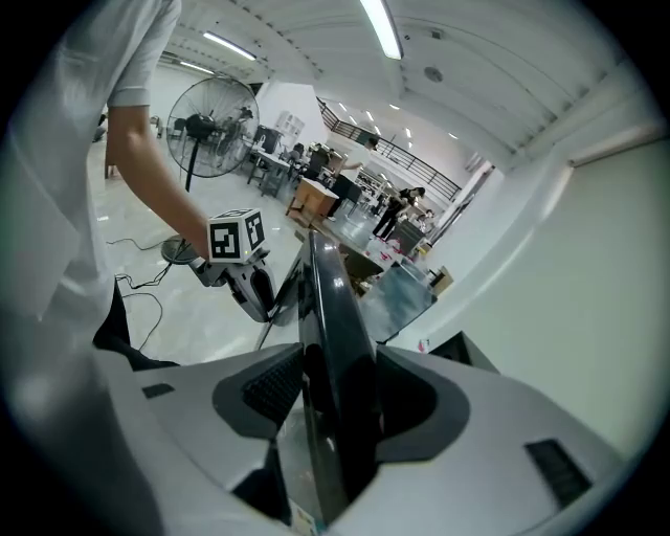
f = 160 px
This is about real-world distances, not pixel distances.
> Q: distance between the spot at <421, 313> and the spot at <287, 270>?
Roughly 146.3 cm in a straight line.
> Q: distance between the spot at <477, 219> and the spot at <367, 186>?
Roughly 618.7 cm in a straight line.
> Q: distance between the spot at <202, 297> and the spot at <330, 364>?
Roughly 141.4 cm in a straight line.
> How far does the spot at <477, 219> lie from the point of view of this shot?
165.8 cm from the camera.
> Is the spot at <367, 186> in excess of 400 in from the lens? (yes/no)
no
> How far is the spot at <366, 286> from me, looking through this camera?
The camera is 217.8 cm from the spot at <366, 286>.
